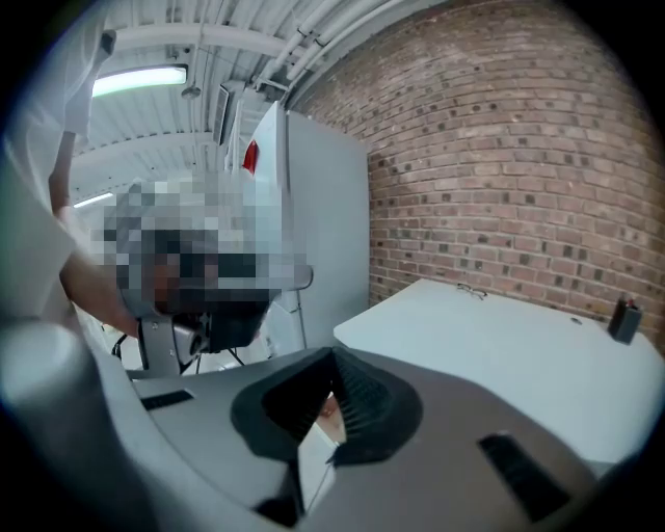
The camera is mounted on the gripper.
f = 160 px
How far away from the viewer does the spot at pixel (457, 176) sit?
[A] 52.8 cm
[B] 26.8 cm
[A] 52.8 cm

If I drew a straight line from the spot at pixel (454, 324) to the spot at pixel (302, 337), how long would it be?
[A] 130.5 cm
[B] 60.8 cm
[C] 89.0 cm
[B] 60.8 cm

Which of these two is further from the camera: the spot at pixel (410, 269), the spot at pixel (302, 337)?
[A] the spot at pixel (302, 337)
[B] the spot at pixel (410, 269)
[B] the spot at pixel (410, 269)

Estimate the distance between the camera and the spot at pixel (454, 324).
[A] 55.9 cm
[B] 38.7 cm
[B] 38.7 cm

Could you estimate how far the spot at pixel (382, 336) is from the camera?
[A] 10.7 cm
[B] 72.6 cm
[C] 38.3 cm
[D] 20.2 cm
[C] 38.3 cm

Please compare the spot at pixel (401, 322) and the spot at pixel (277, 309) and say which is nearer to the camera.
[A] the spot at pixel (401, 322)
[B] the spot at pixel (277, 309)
[A] the spot at pixel (401, 322)

